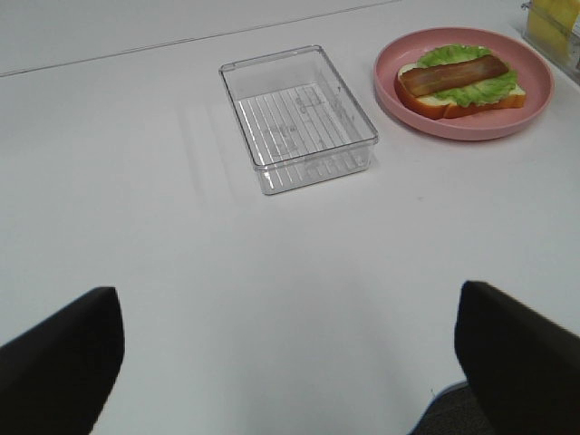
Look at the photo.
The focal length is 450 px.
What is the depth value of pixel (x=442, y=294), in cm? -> 39.1
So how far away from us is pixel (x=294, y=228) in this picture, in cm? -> 44.5
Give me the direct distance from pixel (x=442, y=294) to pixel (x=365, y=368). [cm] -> 9.7
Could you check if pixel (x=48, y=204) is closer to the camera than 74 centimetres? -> yes
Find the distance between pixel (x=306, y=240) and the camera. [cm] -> 43.5
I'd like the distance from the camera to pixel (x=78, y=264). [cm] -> 42.8
